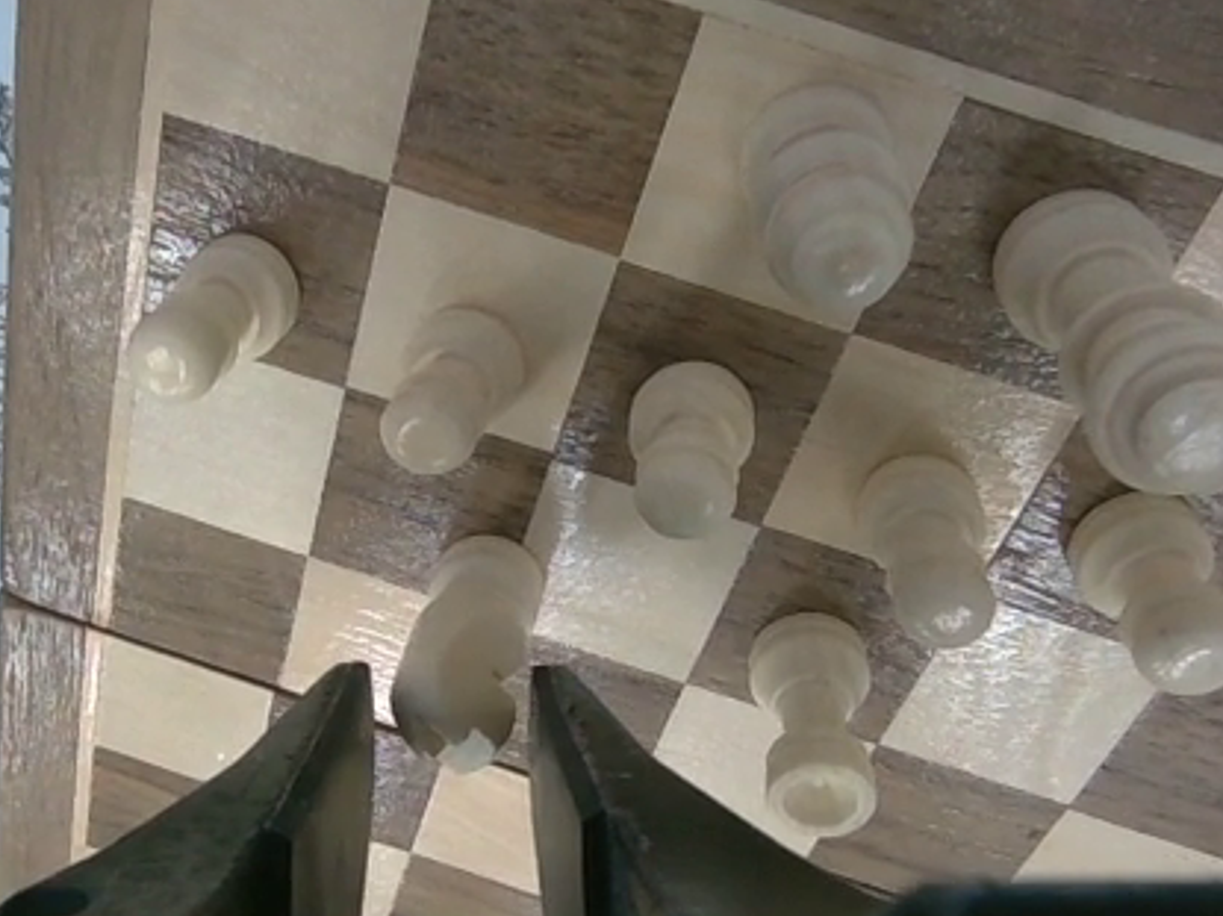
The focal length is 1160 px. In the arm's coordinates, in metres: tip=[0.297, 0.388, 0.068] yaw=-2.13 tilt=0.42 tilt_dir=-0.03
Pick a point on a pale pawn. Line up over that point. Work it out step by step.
Pale pawn: at (475, 619)
Where the gripper would land: (442, 692)
Error right in the picture ≈ 0.003 m
Error up in the picture ≈ 0.005 m
Picture right, in the arm's axes = (cos(yaw), sin(yaw)) = (cos(-2.13), sin(-2.13)) = (-0.531, -0.848)
Picture up, in the arm's axes = (-sin(yaw), cos(yaw)) = (0.848, -0.531)
Move = error right × picture right + error up × picture up = 0.003 × (-0.531, -0.848) + 0.005 × (0.848, -0.531) = (0.003, -0.005) m
Target = tip + move = (0.297, 0.388) + (0.003, -0.005) = (0.300, 0.383) m
Length of the move = √(0.003² + (-0.005)²) = 0.006 m
Lined up already (within 0.02 m)? 0.006 < 0.02, so yes
